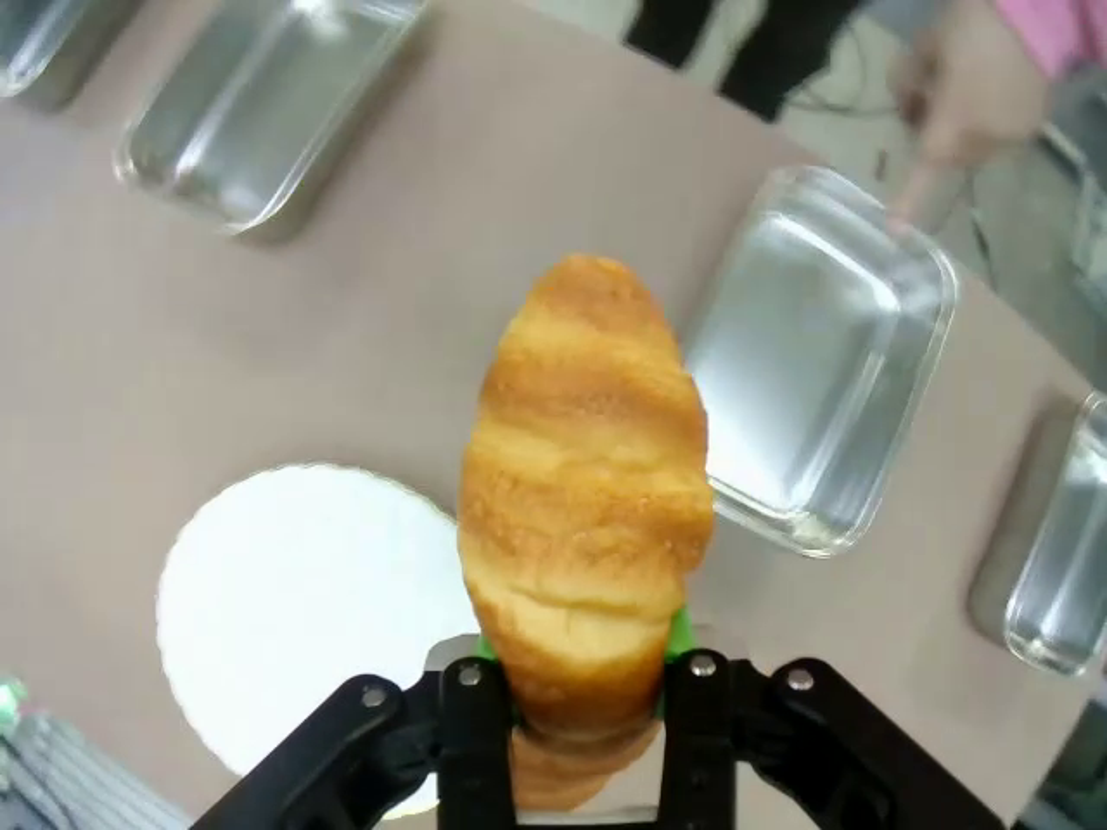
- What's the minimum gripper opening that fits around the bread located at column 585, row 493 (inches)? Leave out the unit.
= 1.8
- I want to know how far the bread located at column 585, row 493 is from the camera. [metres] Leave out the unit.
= 0.103
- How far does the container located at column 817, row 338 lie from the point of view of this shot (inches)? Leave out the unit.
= 13.5
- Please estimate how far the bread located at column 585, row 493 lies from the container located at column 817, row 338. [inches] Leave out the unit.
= 11.4
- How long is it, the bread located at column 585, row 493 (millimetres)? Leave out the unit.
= 87
